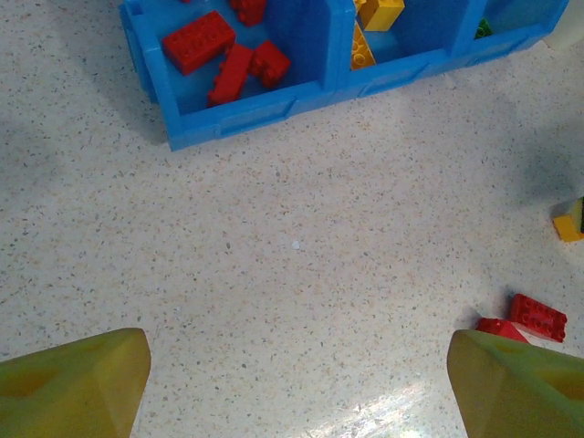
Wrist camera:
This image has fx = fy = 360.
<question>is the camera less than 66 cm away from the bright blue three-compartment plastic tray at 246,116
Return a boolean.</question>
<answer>True</answer>
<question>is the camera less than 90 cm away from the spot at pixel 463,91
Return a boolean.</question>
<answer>True</answer>
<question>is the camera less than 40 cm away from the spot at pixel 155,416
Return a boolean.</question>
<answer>True</answer>
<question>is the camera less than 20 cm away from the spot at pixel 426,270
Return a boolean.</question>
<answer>False</answer>
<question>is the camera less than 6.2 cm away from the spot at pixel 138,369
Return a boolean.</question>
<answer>False</answer>
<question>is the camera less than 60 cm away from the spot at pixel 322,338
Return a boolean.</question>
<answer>True</answer>
